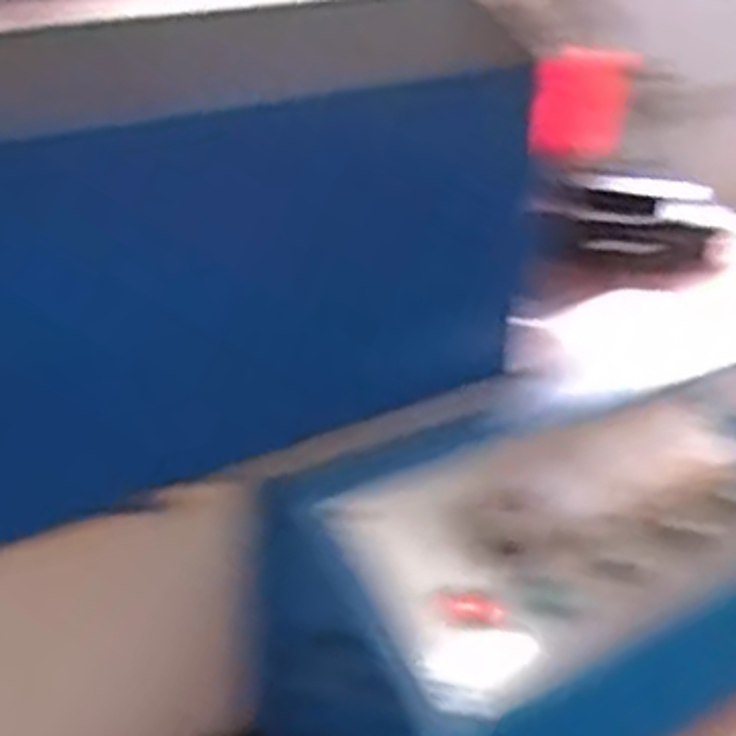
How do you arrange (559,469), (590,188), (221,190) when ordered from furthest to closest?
(590,188) → (559,469) → (221,190)

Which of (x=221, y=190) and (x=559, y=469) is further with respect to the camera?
(x=559, y=469)

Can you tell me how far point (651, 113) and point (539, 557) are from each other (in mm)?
1779

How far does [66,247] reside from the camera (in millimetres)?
814

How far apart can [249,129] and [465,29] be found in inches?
9.08

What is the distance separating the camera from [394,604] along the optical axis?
2.810 ft

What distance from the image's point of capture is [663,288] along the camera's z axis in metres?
1.777

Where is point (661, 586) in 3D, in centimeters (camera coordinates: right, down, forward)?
(20.6, 15.3, 93.8)

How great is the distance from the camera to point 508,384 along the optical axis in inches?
41.53

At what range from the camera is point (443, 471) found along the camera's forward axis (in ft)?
3.066

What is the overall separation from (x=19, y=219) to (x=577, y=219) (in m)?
1.160

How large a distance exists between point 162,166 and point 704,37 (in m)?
1.916

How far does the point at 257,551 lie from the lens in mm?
900

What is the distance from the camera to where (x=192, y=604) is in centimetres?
97.5

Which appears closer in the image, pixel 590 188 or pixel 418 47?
pixel 418 47

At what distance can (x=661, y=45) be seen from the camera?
8.004 ft

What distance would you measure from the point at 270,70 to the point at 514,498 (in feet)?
1.146

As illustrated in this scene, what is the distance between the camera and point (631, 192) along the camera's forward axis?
1.844 meters

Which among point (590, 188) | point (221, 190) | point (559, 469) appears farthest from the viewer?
point (590, 188)

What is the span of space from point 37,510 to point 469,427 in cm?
32.5

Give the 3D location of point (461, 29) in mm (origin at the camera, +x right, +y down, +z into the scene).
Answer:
(69, -252, 977)

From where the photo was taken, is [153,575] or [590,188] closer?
[153,575]

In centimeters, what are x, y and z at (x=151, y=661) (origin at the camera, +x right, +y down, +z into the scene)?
(-16.1, 21.8, 97.3)
